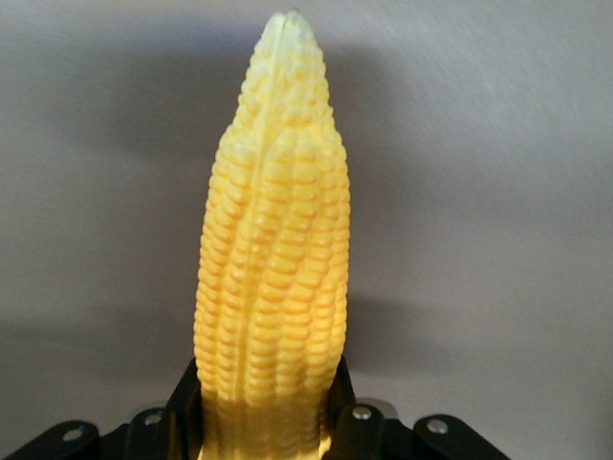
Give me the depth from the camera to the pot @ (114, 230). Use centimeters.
This image doesn't seem to have a pot in it.

